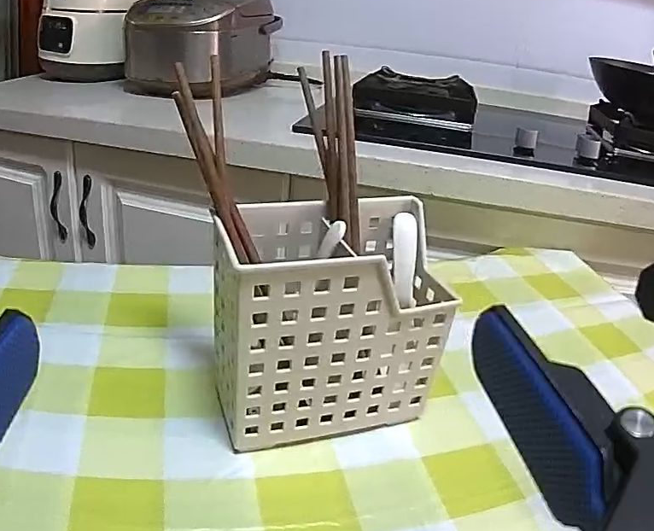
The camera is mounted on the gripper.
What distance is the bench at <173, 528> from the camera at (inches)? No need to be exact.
11
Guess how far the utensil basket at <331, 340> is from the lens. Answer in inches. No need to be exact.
12
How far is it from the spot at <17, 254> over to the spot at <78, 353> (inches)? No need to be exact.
27
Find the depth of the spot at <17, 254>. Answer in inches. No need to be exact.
37
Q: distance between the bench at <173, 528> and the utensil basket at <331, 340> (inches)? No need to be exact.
6
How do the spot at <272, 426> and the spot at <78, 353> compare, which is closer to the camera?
spot at <272, 426>
